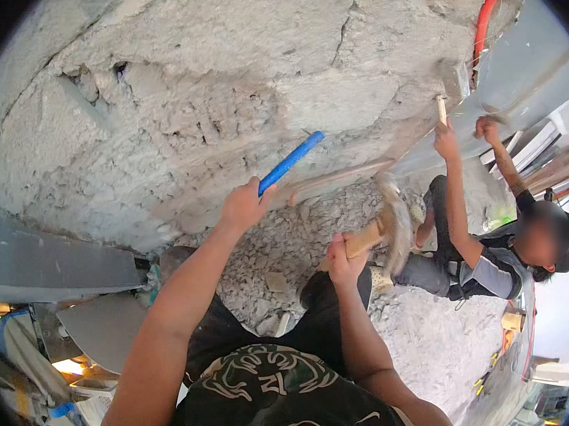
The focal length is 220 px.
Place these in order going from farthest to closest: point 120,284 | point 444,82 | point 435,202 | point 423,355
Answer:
1. point 423,355
2. point 435,202
3. point 120,284
4. point 444,82

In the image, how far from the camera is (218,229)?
0.413 m

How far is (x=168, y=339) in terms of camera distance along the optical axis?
0.803ft

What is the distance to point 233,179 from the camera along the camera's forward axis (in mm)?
721

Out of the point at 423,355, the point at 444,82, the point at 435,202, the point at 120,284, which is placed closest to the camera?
the point at 444,82

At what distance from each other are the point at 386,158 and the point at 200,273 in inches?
38.90

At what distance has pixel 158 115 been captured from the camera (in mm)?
328

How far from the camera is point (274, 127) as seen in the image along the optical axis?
0.515 metres

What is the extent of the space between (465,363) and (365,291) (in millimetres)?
1702

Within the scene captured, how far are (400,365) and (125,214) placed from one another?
169.7cm

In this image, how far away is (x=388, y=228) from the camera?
252mm

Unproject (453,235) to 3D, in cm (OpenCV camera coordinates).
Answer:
(53.9, 6.4, 54.1)

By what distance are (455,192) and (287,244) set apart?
790 millimetres

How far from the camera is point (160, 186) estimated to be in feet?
1.827

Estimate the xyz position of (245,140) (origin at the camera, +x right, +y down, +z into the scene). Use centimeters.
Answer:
(-10.0, -18.7, 53.5)

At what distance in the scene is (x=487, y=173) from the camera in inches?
58.37

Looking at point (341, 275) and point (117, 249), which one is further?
point (117, 249)

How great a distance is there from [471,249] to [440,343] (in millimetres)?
1127

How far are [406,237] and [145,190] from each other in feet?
2.105

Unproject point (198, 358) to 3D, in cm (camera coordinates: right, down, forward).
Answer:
(-21.0, 34.2, 40.5)

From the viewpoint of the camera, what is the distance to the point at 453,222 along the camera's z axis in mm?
535

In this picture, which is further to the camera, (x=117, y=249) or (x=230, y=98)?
(x=117, y=249)

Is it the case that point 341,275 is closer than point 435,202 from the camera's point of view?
Yes
